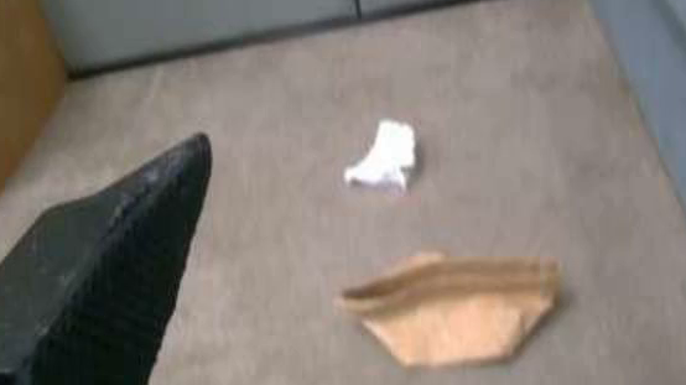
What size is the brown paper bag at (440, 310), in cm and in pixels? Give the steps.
Real size ≈ 21.6 cm
Edges: (344, 310), (554, 310)
Size in pixels = 554 − 344 = 210 px
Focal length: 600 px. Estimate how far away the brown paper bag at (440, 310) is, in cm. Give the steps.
Depth = focal length × real size / size in pixels = 600 × 21.6 / 210 = 61.7 cm
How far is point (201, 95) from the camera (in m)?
1.028
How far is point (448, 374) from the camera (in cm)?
58.7
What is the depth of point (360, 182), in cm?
81.4
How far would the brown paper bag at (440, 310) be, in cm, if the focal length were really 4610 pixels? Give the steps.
Depth = focal length × real size / size in pixels = 4610 × 21.6 / 210 = 474.2 cm
